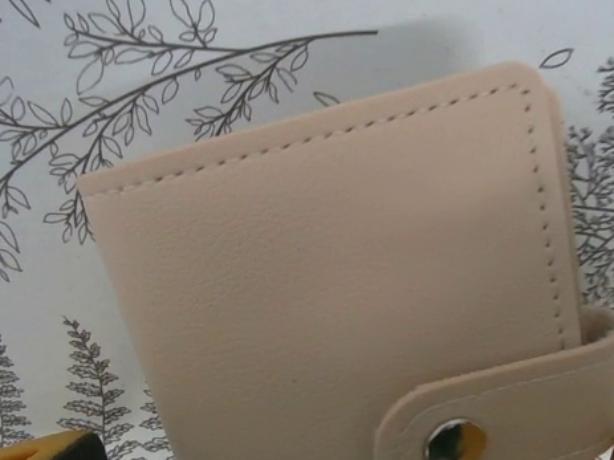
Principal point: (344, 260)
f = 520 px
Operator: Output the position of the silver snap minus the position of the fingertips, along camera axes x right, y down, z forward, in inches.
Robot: 0.6, -0.3, -0.6
